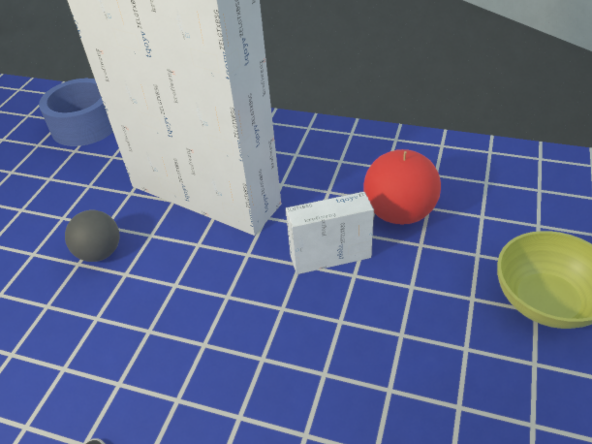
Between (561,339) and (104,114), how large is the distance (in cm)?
62.4

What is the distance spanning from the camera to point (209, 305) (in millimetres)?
587

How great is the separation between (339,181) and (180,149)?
202 millimetres

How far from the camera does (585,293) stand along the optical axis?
1.839 ft

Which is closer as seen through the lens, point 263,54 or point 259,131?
point 263,54

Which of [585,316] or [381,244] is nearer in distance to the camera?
[585,316]

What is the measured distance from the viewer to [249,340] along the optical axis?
0.554 metres

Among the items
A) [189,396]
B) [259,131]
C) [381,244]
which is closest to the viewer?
[189,396]

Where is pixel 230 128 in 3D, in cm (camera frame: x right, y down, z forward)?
(-6.3, -9.0, 55.3)

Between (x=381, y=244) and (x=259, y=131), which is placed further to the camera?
(x=381, y=244)

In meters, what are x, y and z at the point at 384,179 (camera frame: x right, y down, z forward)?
(0.093, -0.044, 0.606)

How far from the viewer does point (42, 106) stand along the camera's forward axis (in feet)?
2.572

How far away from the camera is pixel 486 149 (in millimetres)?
736

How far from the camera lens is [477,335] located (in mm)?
543

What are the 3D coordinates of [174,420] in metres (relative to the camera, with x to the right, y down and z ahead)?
(-0.106, 0.173, 0.501)

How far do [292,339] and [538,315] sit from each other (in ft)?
0.737

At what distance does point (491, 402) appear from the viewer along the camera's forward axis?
1.624 ft

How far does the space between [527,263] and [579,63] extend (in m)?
2.405

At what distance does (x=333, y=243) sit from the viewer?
58.9 cm

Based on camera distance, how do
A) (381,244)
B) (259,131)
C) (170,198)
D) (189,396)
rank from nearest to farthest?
(189,396)
(259,131)
(381,244)
(170,198)

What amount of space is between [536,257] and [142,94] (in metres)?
0.435

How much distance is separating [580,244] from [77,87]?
0.683m

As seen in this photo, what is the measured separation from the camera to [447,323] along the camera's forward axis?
0.555 metres
